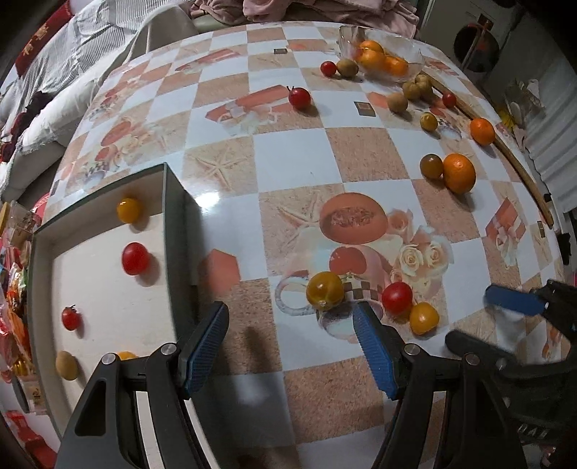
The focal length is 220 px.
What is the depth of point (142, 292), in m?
0.137
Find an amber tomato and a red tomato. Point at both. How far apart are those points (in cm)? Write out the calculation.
Amber tomato: at (325, 290), depth ≈ 12.5 cm
Red tomato: at (397, 298), depth ≈ 12.6 cm
Offset in the image plane ≈ 4.8 cm
Depth offset = 12.6 - 12.5 = 0.1 cm
Distance = √(offset in the image plane² + depth offset²) = √(4.8² + 0.1²) = 4.8 cm
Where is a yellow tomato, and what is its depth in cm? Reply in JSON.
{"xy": [424, 318], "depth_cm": 12.3}
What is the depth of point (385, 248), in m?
0.153
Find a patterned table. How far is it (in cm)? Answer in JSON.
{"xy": [289, 155], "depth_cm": 17.5}
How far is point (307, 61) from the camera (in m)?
0.226
